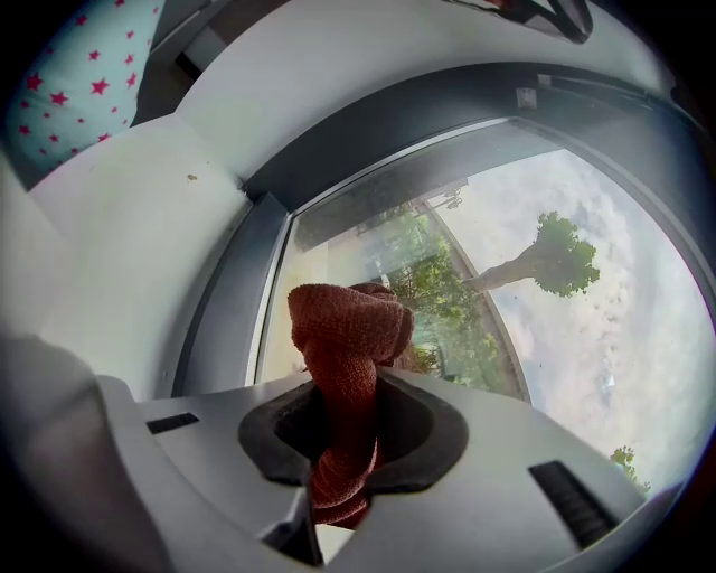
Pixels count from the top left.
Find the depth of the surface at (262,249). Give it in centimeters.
Somewhere near 26.7 cm.
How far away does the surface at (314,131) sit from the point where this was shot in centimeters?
Roughly 24.5 cm from the viewpoint.
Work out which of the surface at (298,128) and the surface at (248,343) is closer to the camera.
The surface at (248,343) is closest.
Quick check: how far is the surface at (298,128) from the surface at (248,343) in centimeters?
roughly 39.1 cm
